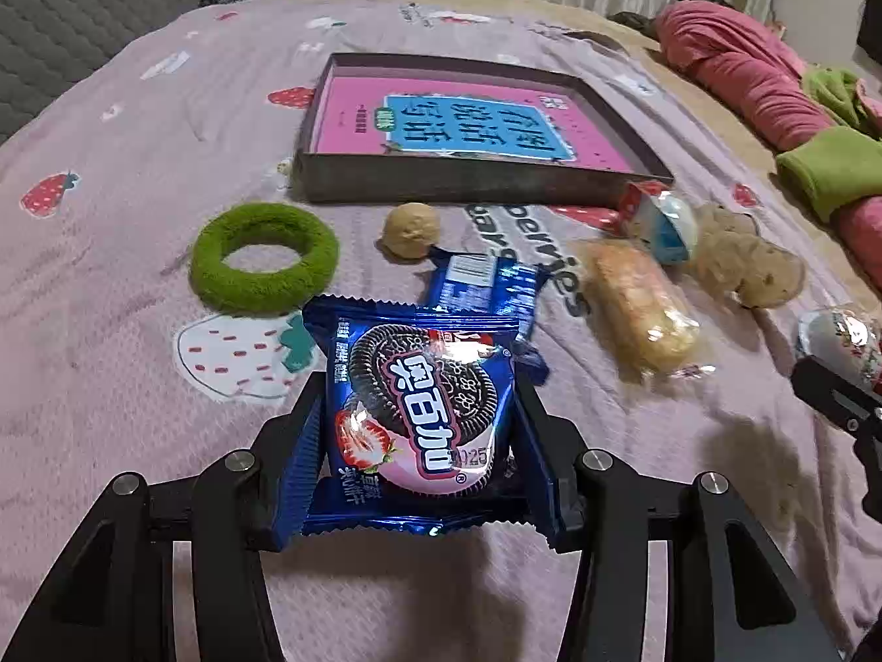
Q: Which side of the wrapped cake at (640, 313) is the walnut at (410, 231) not on, left or right?
[1] left
[2] right
A: [2] right
Q: After turning this image a quarter turn counterclockwise, is the wrapped cake at (640, 313) above or below the walnut at (410, 231)?
[1] below
[2] above
A: [2] above
Q: Sweeping your eyes across from the left edge, would the beige scrunchie at (746, 260) be seen after or before the midpoint?
[1] after
[2] before
A: [1] after
